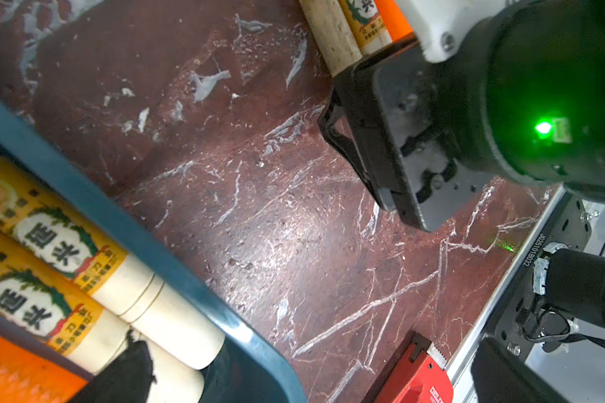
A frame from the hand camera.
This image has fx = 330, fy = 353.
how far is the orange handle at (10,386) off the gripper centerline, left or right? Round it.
Roughly 12 cm to the left.
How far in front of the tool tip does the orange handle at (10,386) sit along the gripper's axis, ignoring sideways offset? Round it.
Estimated 2 cm.
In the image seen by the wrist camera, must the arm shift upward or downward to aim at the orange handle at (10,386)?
Nudge it down.
